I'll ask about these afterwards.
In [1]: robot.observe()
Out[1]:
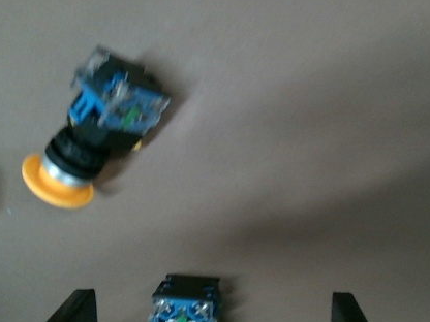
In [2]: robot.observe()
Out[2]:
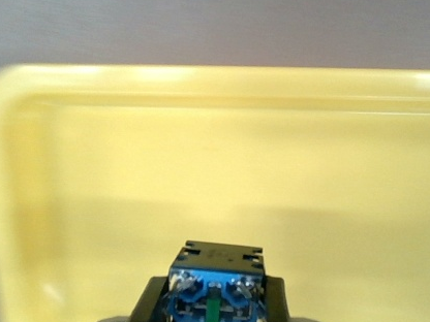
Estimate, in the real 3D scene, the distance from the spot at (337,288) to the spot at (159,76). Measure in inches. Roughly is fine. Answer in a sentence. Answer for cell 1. A string stretched from the spot at (337,288) to the spot at (159,76) would measure 6 in.
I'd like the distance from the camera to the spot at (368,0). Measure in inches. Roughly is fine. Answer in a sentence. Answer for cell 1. In camera coordinates, the spot at (368,0) has a depth of 8 in.
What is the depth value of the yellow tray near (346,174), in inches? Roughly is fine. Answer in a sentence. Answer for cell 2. The camera depth at the yellow tray near (346,174) is 9 in.
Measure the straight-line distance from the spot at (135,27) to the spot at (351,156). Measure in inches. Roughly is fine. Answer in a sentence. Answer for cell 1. The Euclidean distance from the spot at (135,27) to the spot at (351,156) measures 5 in.
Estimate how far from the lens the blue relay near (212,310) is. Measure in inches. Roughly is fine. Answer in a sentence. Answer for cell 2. Measured from the camera, the blue relay near (212,310) is 5 in away.
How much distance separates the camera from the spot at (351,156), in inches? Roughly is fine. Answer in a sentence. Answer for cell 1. The distance from the camera to the spot at (351,156) is 8 in.
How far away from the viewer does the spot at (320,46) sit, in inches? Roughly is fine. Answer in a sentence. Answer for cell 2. The photo places the spot at (320,46) at a depth of 8 in.
